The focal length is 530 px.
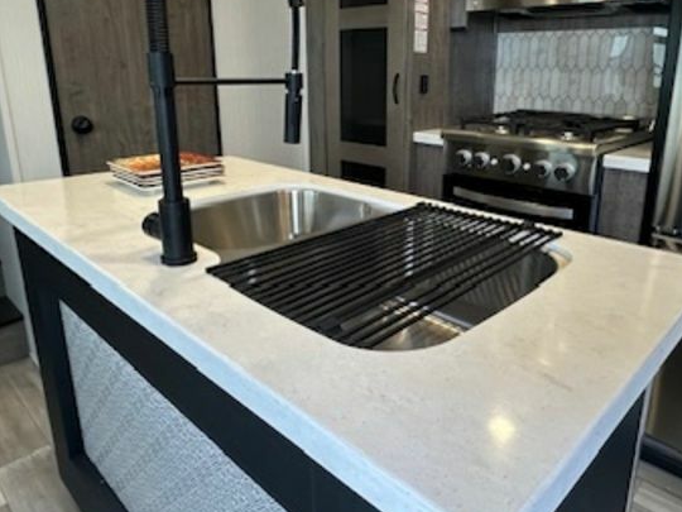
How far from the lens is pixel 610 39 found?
2118mm

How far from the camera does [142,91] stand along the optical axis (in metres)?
2.34

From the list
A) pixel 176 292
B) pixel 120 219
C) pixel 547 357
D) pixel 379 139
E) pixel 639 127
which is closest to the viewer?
pixel 547 357

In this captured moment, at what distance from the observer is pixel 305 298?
2.46 ft

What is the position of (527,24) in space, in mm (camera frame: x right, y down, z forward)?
(902, -1115, 2373)

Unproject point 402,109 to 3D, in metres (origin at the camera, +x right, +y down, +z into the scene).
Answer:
(0.28, -0.66, 2.28)

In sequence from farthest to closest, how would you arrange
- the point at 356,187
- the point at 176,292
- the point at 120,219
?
the point at 356,187, the point at 120,219, the point at 176,292

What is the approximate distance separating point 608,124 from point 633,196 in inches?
19.9

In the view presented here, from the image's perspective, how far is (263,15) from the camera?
105 inches

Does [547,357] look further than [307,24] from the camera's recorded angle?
No

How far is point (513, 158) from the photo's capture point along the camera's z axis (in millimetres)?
1935

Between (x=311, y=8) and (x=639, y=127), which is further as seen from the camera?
(x=311, y=8)

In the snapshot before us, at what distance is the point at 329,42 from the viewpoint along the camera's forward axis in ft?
8.39

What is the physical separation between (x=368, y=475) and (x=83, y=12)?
2289mm

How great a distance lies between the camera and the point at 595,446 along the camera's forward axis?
1.59 ft

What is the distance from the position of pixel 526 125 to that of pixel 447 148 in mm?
334

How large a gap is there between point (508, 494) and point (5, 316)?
263 centimetres

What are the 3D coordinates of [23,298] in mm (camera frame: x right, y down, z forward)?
(-1407, 173, 2533)

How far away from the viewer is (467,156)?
2107 millimetres

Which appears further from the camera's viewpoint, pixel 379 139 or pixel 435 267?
pixel 379 139

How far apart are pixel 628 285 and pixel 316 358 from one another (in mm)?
487

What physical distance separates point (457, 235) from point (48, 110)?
1.87m

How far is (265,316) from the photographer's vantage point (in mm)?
699
